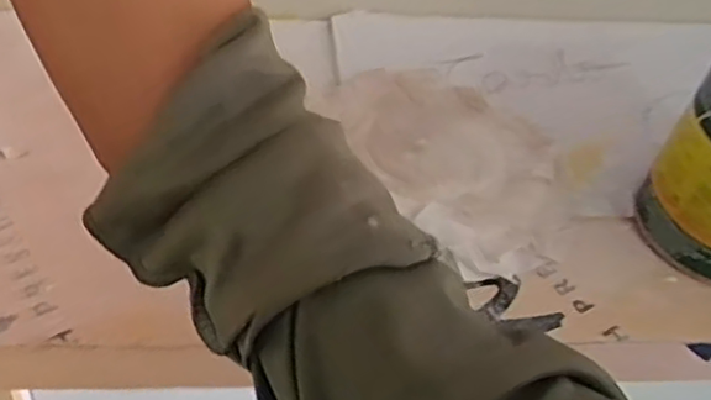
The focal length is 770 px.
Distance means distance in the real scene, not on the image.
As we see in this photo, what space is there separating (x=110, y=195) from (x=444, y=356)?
0.126 meters

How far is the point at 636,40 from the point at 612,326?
0.964 feet

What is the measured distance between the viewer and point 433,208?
44.2cm

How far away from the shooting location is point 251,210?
0.800 feet

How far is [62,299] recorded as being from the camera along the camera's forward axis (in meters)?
0.405

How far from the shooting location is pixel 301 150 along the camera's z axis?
0.254 meters

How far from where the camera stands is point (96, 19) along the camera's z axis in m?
0.268

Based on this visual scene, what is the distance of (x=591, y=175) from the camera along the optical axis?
20.11 inches

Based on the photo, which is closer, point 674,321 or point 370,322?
point 370,322

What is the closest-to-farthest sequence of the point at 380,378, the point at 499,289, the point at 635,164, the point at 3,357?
the point at 380,378 < the point at 3,357 < the point at 499,289 < the point at 635,164

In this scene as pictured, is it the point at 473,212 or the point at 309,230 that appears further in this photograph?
the point at 473,212

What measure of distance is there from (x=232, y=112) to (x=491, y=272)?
239mm

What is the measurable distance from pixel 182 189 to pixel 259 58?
0.056 m

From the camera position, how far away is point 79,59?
0.272 metres

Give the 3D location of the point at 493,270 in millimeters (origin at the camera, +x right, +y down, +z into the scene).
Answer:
(79, 41, 449)

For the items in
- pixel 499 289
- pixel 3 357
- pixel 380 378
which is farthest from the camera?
pixel 499 289

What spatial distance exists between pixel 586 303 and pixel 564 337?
1.09 inches

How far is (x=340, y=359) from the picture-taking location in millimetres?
232

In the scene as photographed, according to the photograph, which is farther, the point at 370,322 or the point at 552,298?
the point at 552,298

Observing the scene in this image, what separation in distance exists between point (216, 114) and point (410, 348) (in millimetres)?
98

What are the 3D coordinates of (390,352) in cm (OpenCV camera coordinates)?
(1.0, 4.6, 22.9)

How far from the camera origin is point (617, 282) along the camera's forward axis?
46.7 centimetres

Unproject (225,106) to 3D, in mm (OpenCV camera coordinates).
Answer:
(-43, -30, 253)
